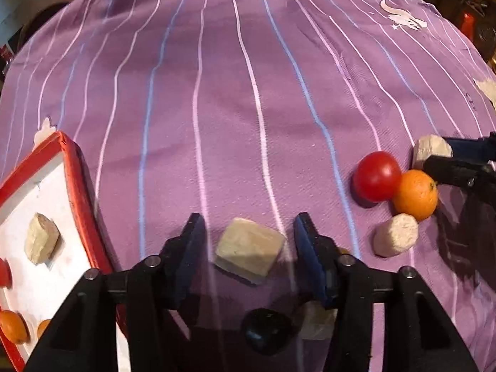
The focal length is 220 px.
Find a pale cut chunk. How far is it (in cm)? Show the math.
Location: (249, 251)
Opposite edges: (220, 236), (275, 262)
Size in pixels = √((275 − 220)² + (262 − 236)²) = 61 px
Physical size ≈ 2.9 cm
Depth = focal length × physical size ÷ size in pixels = 220 × 2.9 ÷ 61 = 10.5 cm
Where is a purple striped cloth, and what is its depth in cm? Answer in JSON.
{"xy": [251, 71], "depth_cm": 17.6}
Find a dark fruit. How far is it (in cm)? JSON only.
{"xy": [268, 331], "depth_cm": 8.1}
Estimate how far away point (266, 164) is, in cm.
13.8
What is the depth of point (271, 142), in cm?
14.4
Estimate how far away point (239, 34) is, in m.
0.209
